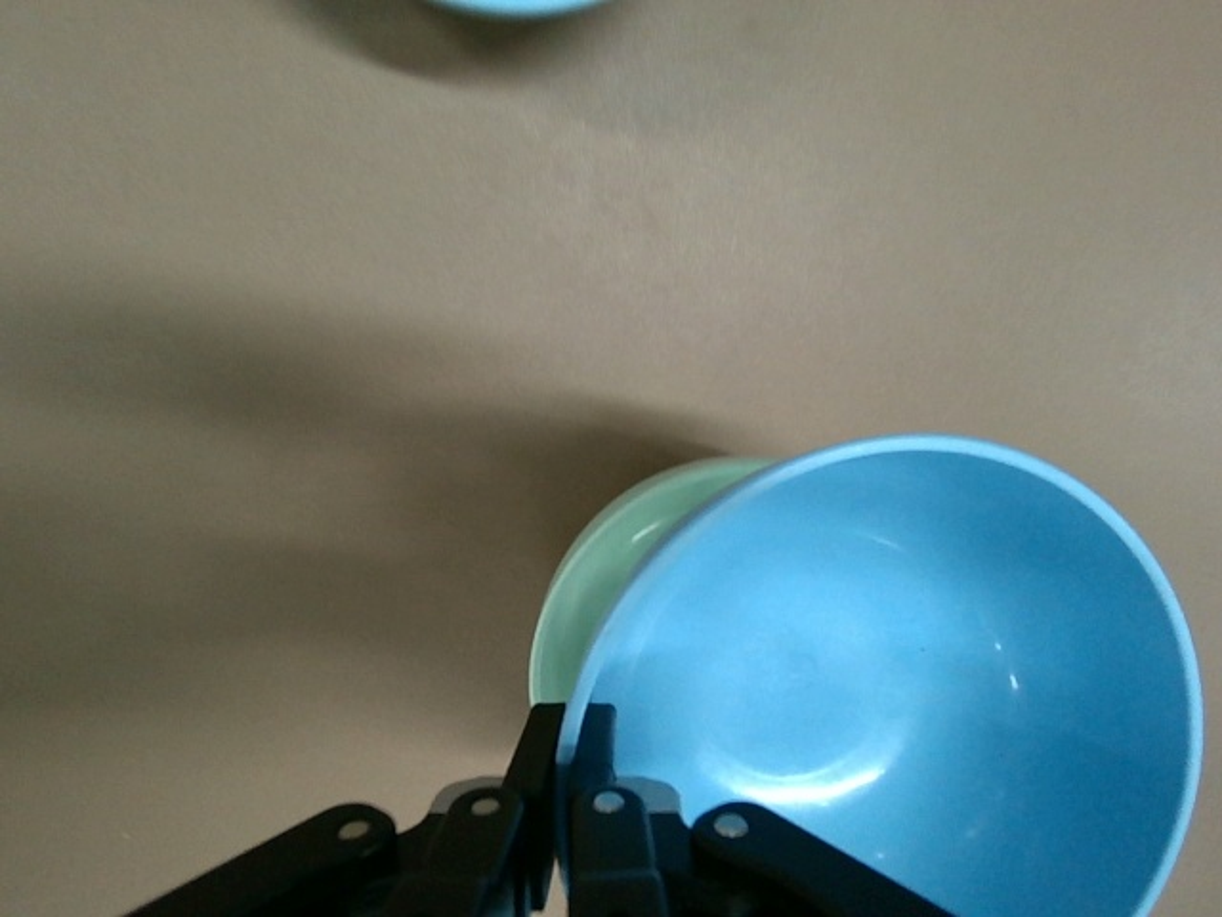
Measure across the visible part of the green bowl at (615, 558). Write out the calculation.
Actual span ≈ 8.0 cm
Edge pixels: (529, 668), (710, 458)
Apparent span = √((710 − 529)² + (668 − 458)²) = 277 px
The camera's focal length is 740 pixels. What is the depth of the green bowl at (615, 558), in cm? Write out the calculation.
Distance = focal length × actual span ÷ apparent span = 740 × 8.0 ÷ 277 = 21.4 cm
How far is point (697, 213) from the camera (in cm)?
25.1
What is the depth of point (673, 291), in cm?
25.7
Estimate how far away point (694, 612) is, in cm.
18.1
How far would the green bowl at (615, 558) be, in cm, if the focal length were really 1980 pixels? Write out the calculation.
Distance = focal length × actual span ÷ apparent span = 1980 × 8.0 ÷ 277 = 57.2 cm
